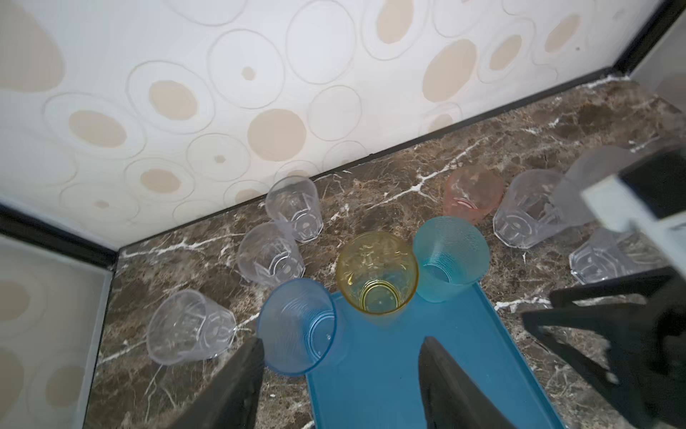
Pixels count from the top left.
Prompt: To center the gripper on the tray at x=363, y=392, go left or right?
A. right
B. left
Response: A.

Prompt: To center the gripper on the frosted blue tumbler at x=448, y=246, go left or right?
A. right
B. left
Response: A.

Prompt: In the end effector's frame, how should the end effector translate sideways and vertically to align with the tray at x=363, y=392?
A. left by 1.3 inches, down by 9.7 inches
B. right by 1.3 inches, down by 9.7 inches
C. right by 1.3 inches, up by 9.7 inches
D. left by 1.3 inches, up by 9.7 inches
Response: B.

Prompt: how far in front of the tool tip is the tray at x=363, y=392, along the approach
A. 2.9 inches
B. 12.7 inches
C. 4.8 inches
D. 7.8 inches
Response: C.

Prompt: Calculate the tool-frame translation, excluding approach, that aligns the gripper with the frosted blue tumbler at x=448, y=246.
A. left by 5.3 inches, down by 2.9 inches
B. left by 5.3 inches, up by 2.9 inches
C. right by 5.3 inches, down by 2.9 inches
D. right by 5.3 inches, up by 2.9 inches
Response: C.

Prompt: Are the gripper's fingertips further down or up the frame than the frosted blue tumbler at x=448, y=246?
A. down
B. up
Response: A.

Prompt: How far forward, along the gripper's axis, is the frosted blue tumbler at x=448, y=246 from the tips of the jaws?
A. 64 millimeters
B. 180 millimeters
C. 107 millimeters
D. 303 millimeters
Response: B.

